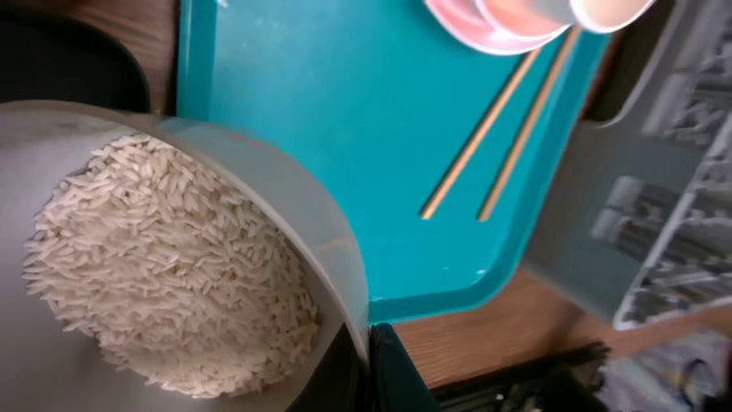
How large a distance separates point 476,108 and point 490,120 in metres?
0.01

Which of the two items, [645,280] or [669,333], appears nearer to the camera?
[645,280]

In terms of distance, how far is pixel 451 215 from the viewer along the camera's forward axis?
12.38 inches

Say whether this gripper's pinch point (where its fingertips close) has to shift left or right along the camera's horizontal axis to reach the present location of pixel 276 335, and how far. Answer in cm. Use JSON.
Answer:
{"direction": "left", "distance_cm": 3.0}

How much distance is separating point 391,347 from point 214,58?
17.4 centimetres

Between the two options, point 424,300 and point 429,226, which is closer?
point 429,226

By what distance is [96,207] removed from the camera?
0.366ft

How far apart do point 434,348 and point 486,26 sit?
308 millimetres

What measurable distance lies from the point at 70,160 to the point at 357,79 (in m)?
0.16

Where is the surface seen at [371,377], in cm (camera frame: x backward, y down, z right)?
(-7.5, 3.4, 0.1)

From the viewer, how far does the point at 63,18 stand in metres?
0.14

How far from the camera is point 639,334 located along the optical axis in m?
0.68

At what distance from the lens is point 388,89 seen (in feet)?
0.78

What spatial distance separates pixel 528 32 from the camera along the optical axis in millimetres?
202

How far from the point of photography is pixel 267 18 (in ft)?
0.63

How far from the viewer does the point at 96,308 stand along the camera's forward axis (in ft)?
0.40

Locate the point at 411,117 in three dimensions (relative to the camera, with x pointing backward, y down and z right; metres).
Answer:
(-0.255, -0.062, 0.030)

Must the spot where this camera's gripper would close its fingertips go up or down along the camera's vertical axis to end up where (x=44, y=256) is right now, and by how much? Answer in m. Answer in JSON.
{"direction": "up", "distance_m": 0.019}

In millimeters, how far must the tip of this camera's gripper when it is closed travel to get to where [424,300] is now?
255

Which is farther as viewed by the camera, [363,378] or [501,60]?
[501,60]

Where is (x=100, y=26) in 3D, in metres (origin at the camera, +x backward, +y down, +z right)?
(-0.165, -0.081, -0.120)

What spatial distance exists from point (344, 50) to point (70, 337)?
184 millimetres

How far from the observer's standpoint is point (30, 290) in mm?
112

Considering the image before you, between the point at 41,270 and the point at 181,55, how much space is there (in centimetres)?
10.8

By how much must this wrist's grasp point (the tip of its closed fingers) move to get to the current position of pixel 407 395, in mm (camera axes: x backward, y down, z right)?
(37, -4, 7)

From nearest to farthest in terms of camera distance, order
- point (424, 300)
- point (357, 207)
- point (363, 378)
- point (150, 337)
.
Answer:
point (363, 378)
point (150, 337)
point (357, 207)
point (424, 300)

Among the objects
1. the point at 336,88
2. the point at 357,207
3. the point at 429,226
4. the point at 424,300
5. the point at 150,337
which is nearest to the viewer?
the point at 150,337
